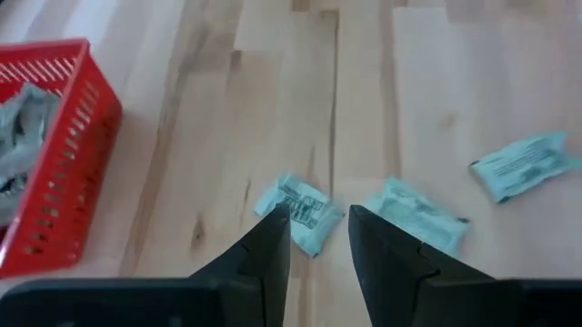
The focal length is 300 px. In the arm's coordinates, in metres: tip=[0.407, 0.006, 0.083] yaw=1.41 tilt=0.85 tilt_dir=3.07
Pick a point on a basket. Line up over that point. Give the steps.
Basket: pixel (55, 163)
Where the gripper would land: (324, 257)
Error right in the image ≈ -0.148 m
Error up in the image ≈ 0.044 m
Image right, in the arm's axes = (cos(yaw), sin(yaw)) = (cos(1.41), sin(1.41)) = (0.160, 0.987)
Image up, in the arm's axes = (-sin(yaw), cos(yaw)) = (-0.987, 0.160)
Move = error right * image right + error up * image up = -0.148 * (0.160, 0.987) + 0.044 * (-0.987, 0.160) = (-0.067, -0.139) m
New position = tip + move = (0.407, 0.006) + (-0.067, -0.139) = (0.340, -0.133) m
Distance to move = sqrt((-0.067)^2 + (-0.139)^2) = 0.154 m
Already lined up (within 0.02 m)? 0.154 >= 0.02, so no
